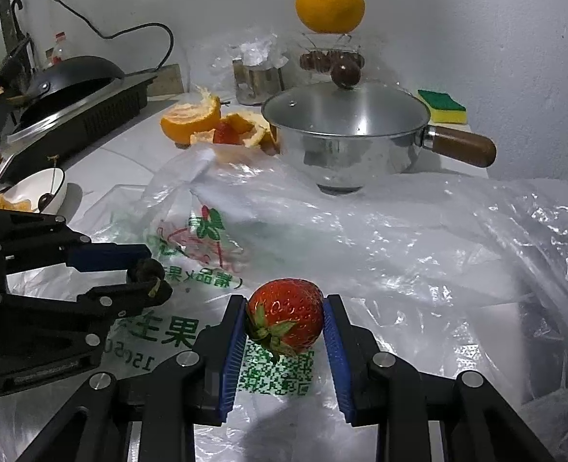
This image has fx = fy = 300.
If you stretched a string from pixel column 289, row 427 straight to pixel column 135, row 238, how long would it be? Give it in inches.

6.2 in

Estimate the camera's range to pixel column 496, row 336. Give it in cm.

14.9 cm

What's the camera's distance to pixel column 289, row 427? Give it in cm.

12.9 cm

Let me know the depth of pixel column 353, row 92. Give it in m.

0.268 m

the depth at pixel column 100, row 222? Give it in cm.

18.9 cm

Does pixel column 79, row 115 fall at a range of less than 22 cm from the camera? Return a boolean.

false

